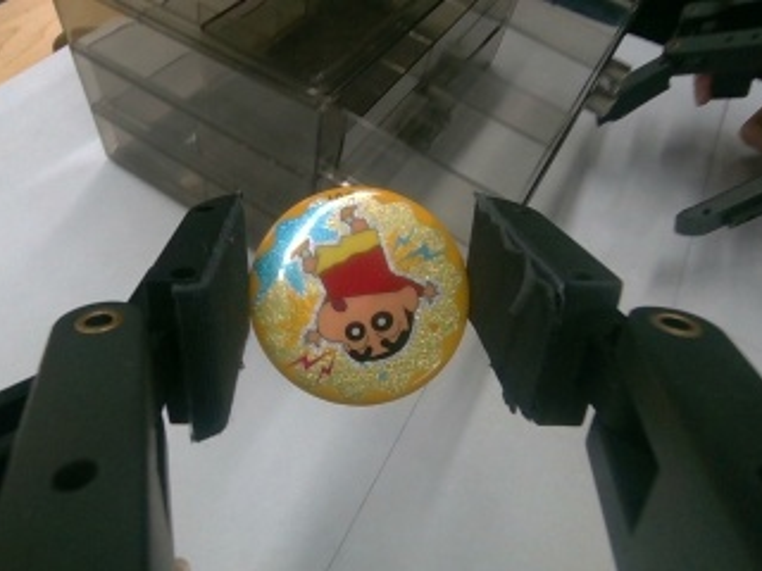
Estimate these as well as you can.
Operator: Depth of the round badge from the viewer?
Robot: 9.4 centimeters
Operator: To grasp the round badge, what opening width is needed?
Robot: 4.0 centimeters
